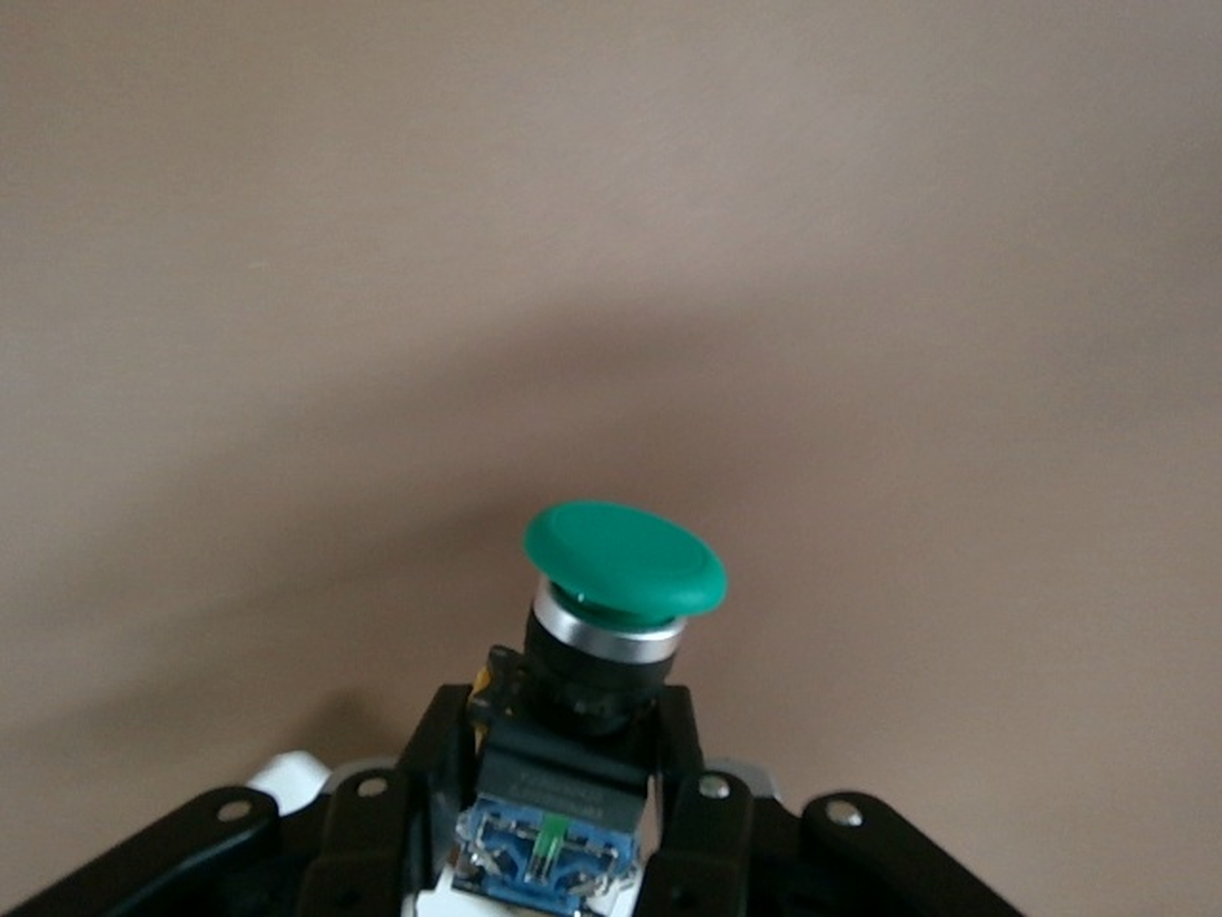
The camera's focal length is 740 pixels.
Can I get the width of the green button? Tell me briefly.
My estimate is 1.5 inches.
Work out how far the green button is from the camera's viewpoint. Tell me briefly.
Approximately 5.3 inches.
